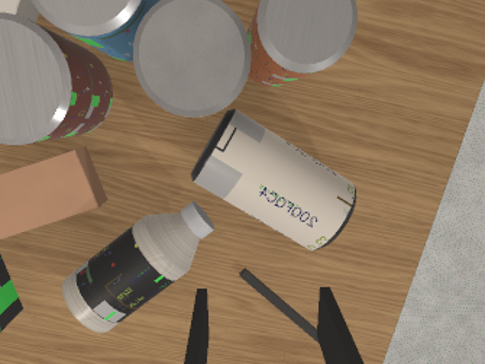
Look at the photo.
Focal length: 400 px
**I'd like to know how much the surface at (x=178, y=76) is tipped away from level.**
0°.

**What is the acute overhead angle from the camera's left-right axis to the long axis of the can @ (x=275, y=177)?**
32°.

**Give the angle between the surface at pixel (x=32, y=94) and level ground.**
0°.

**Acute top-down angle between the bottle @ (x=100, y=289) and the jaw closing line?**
36°.

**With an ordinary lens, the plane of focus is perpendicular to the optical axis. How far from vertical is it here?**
80°.

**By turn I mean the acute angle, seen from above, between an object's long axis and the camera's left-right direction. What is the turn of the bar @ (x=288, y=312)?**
43°.

